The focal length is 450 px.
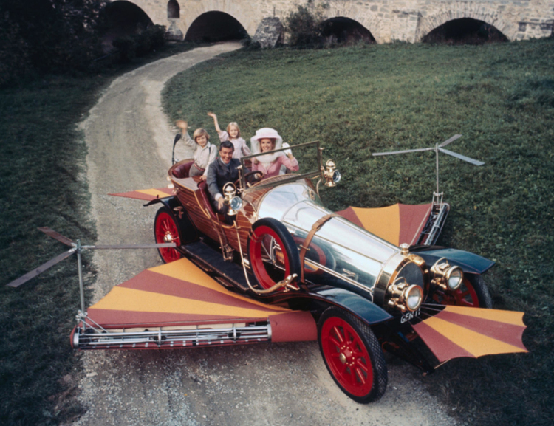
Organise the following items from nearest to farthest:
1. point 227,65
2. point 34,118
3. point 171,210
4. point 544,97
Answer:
point 171,210
point 544,97
point 34,118
point 227,65

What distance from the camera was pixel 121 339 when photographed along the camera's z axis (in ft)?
13.1

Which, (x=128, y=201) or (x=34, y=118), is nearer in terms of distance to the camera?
(x=128, y=201)

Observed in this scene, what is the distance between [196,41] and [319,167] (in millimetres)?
22340

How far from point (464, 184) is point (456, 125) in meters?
2.26

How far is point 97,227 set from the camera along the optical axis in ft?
23.5

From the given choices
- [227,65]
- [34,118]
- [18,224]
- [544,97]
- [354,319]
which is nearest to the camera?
[354,319]

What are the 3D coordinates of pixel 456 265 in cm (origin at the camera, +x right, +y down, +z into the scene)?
(168, 49, 417)

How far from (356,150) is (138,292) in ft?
18.2

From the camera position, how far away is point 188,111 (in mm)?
12773

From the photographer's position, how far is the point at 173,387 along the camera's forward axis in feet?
13.8

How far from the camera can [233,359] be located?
450 centimetres

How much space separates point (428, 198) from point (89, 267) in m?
5.03

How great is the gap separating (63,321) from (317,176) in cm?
327

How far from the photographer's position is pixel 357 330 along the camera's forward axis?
3.55 metres

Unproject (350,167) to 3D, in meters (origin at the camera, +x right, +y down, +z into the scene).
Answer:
(1.35, -0.83, 8.22)

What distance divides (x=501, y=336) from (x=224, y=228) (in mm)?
2928

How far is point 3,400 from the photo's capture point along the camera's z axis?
3.97 meters

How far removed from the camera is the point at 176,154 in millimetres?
10298

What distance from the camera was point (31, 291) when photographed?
5506 mm

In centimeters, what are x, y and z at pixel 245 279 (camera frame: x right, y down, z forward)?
(-33, 71, 476)

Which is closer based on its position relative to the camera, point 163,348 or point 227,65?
point 163,348

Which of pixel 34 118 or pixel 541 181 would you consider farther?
pixel 34 118
